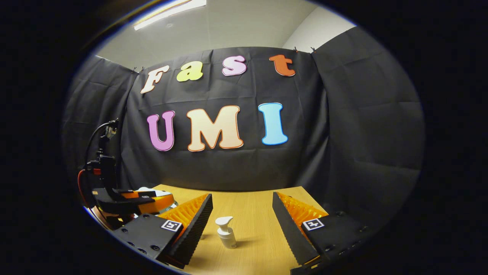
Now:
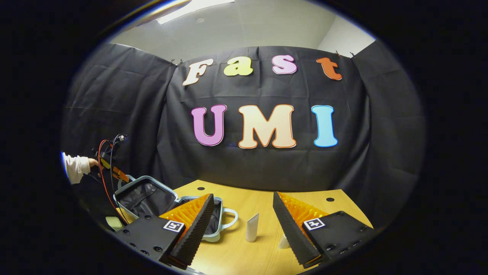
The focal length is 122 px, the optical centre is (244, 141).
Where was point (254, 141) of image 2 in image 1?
[201, 144]
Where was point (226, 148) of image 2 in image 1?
[178, 152]
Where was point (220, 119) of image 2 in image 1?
[170, 125]
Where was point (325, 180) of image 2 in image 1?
[281, 177]
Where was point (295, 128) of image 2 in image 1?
[242, 128]
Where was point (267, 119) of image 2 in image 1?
[213, 121]
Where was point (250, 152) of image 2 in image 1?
[200, 155]
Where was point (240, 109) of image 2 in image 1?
[188, 114]
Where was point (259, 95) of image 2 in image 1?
[207, 98]
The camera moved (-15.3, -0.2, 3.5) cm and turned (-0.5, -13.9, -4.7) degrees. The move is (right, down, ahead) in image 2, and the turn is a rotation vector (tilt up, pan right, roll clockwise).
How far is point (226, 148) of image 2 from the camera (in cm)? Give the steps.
Same point in image 1: (178, 152)
Lens distortion: too large to triangulate
Depth ~ 84.3 cm
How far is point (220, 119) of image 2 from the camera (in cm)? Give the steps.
Same point in image 1: (170, 125)
Lens distortion: too large to triangulate
Depth ~ 83.6 cm
